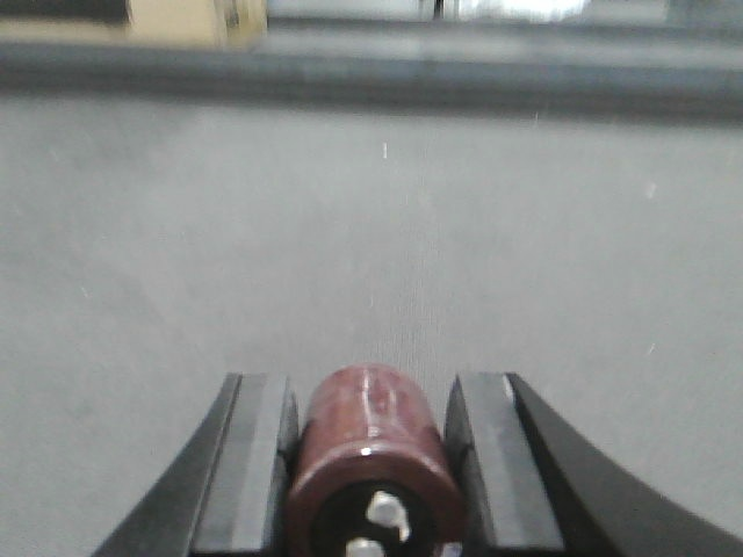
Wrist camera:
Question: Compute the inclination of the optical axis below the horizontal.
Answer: 42°

